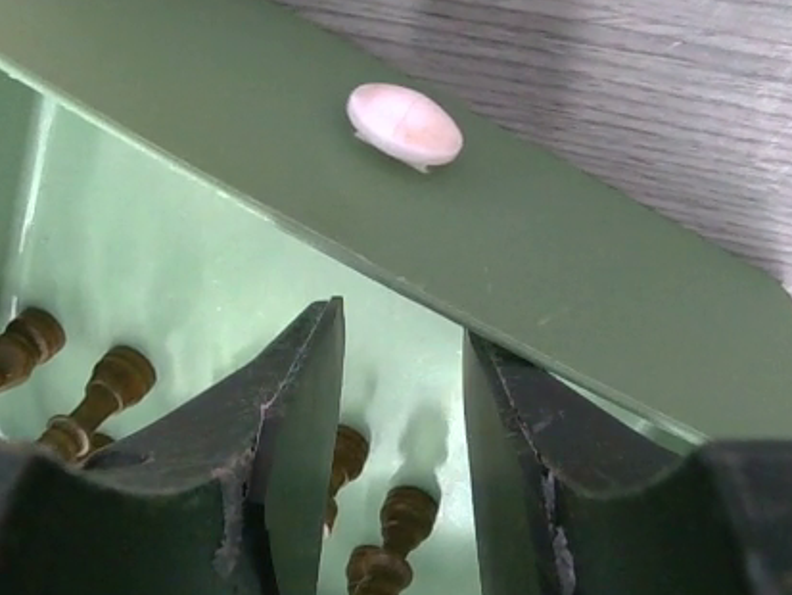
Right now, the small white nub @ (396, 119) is 43 millimeters from the gripper tips.
